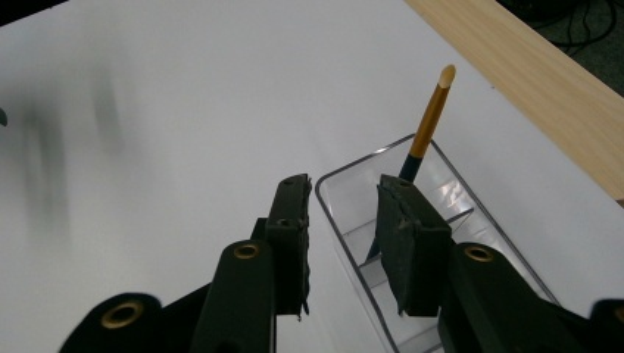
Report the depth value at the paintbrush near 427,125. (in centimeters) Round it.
14
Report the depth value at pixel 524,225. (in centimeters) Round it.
23
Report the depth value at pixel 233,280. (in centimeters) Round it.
6
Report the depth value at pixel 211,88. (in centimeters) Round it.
32
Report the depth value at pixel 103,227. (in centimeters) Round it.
27
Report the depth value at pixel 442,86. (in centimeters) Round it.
13
